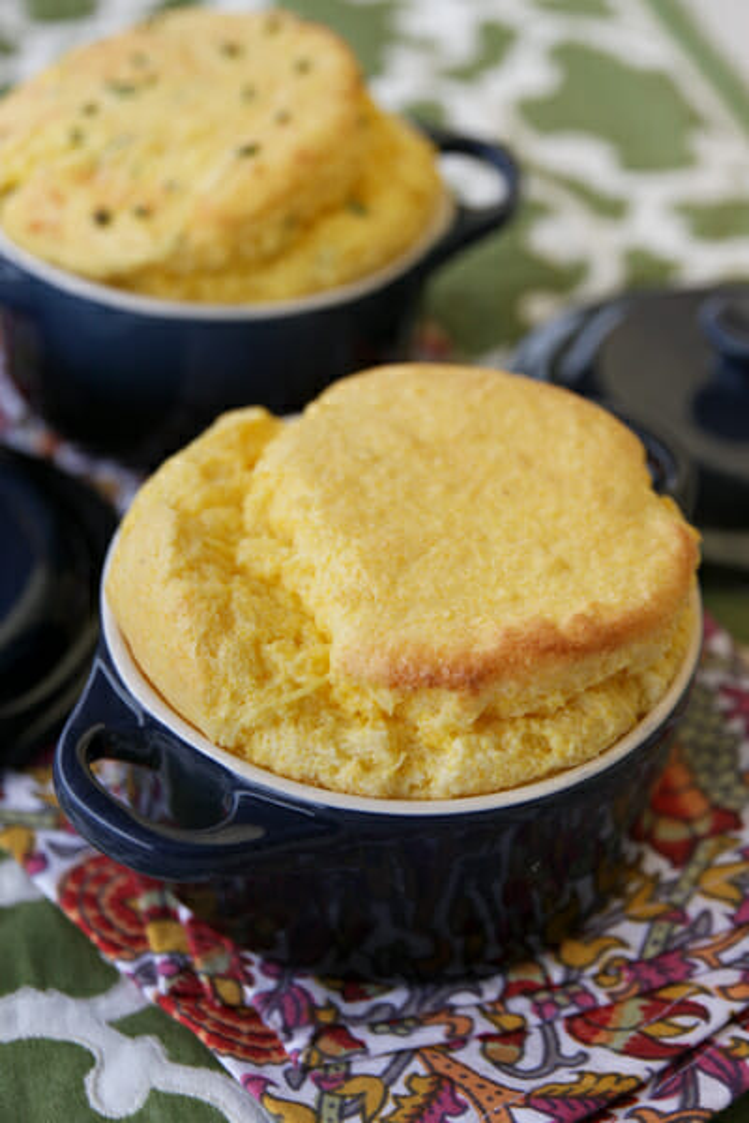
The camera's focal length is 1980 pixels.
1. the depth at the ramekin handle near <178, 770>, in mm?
344
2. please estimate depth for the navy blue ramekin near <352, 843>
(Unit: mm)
334
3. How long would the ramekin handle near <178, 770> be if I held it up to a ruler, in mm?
45
